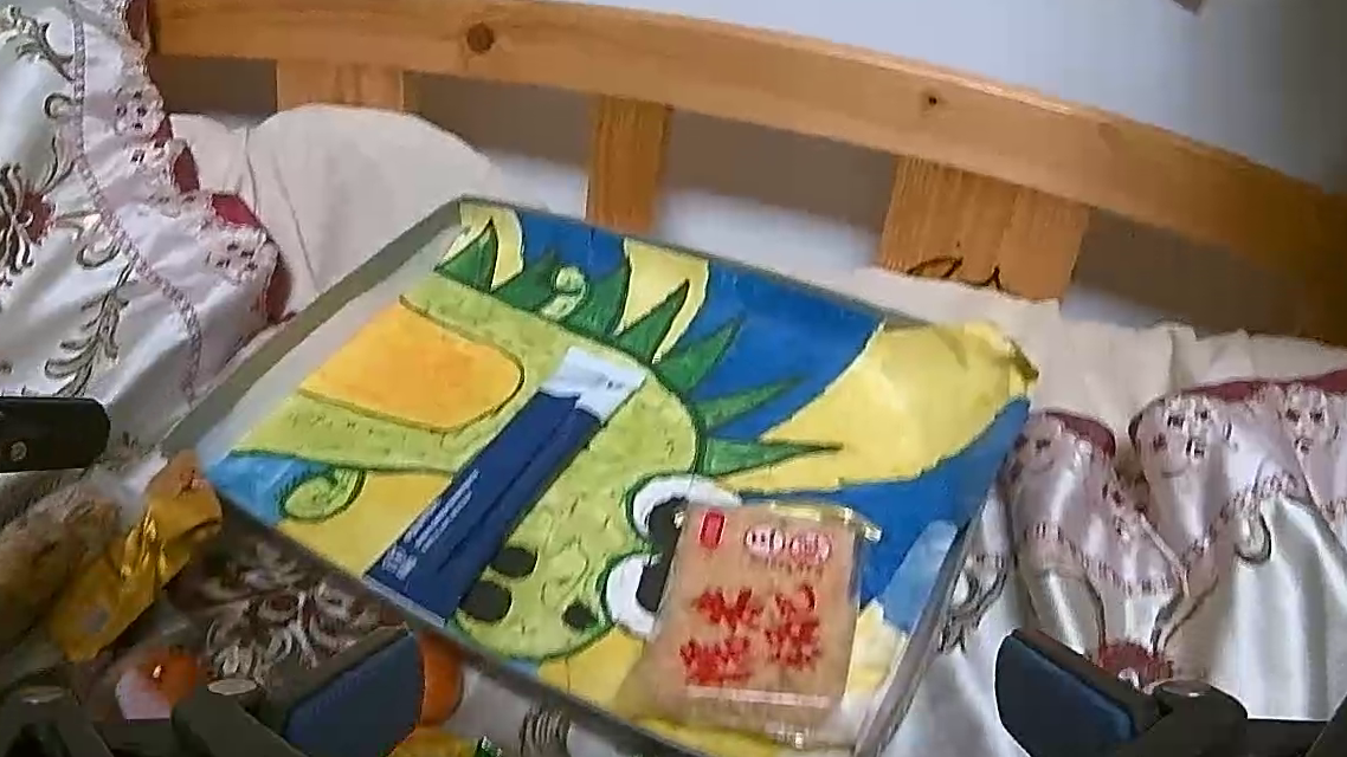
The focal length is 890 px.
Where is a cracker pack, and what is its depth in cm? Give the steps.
Location: (760, 614)
Edges: (663, 596), (854, 634)
Size in pixels = √((854 - 663)² + (634 - 596)²) = 195 px
True size ≈ 7.3 cm
Distance from the camera = focal length · true size / size in pixels = 890 · 7.3 / 195 = 33.3 cm
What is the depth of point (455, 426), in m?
0.430
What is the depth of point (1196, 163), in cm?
44.6
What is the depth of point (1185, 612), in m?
0.314
